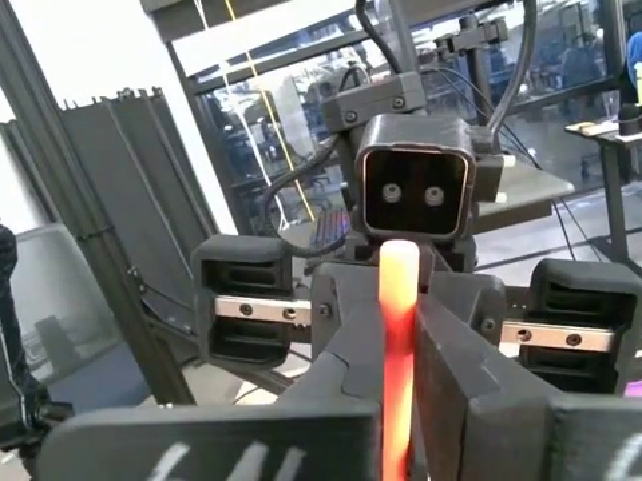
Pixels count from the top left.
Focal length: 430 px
1. how far between pixel [545, 87] and pixel [142, 449]
I need it in inches.
Somewhere around 146.6 in.
2. I want to know how far pixel [79, 329] is from the camera. I need it in inches.
75.3 in.
3. Need the closer of pixel [566, 222] and pixel [142, 449] to the camera.
Closer: pixel [142, 449]
4. camera to pixel [546, 445] distance pls
I need it in inches.
Depth: 1.5 in.
